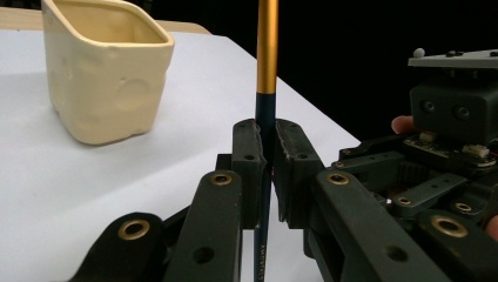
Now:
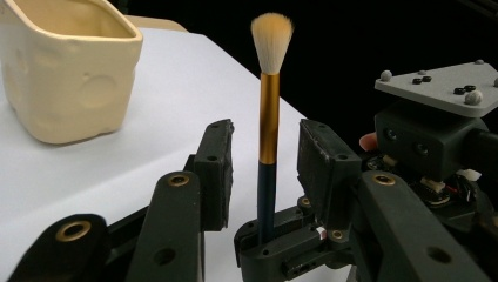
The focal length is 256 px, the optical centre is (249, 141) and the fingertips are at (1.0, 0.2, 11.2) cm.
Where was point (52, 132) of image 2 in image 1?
[91, 133]
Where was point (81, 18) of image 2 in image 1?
[116, 25]
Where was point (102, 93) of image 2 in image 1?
[136, 96]
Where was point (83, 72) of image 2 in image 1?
[120, 76]
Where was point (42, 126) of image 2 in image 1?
[82, 127]
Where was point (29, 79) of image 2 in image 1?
[73, 84]
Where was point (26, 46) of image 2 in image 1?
[71, 54]
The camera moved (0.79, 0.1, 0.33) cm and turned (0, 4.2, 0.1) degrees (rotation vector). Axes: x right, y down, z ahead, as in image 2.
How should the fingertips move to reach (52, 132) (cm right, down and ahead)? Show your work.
In image 1: (91, 133)
Lens distortion: small
Without the rotation = (91, 133) rotated by (0, -4.2, -0.1) degrees = (64, 133)
Disparity in x = 64 - 52 = 12 px
Pixels from centre = 64 - 249 = -185 px
Depth = (focal length * move right - pixels from centre * move ahead) / disparity = (256 * 0.79 - (-185) * 0.33) / 12 = (202.24 - (-61.05)) / 12 = 263.29 / 12 = 21.9 cm
Right of the camera ≈ -17.0 cm
Down from the camera ≈ -0.8 cm
Offset = (right, down, depth) - fingertips = (-17.0, -0.8, 21.9) - (1.0, 0.2, 11.2) = (-18.0, -1.0, 10.7) cm
Is that point where the fingertips would close? no
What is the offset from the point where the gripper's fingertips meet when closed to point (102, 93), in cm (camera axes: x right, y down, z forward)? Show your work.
In image 1: (136, 96)
Lens distortion: small
Without the rotation = (136, 96) rotated by (0, -4.2, -0.1) degrees = (113, 95)
Disparity in x = 113 - 102 = 11 px
Pixels from centre = 113 - 249 = -136 px
Depth = (focal length * move right - pixels from centre * move ahead) / disparity = (256 * 0.79 - (-136) * 0.33) / 11 = (202.24 - (-44.88)) / 11 = 247.12 / 11 = 22.5 cm
Right of the camera = (x - centre x) * depth / focal length = (102 - 249) * 22.5 / 256 = -12.9 cm
Down from the camera = (y - centre y) * depth / focal length = (93 - 141) * 22.5 / 256 = -4.2 cm
Offset = (right, down, depth) - fingertips = (-12.9, -4.2, 22.5) - (1.0, 0.2, 11.2) = (-13.9, -4.4, 11.3) cm
Is that point where the fingertips would close? no
